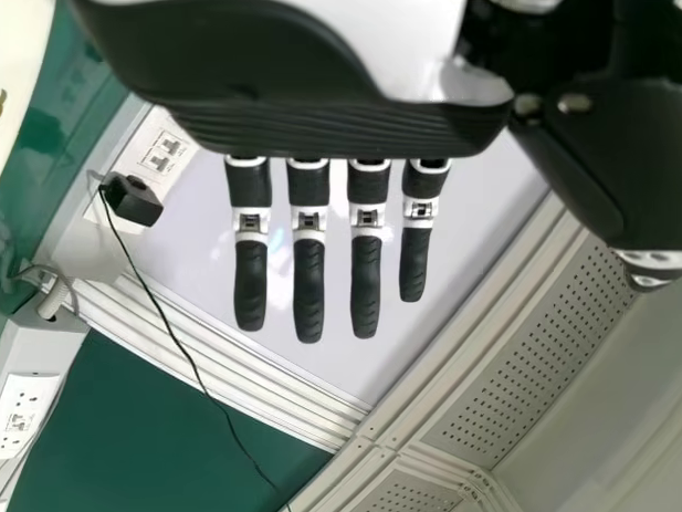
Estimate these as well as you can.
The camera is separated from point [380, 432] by 70.8 centimeters.
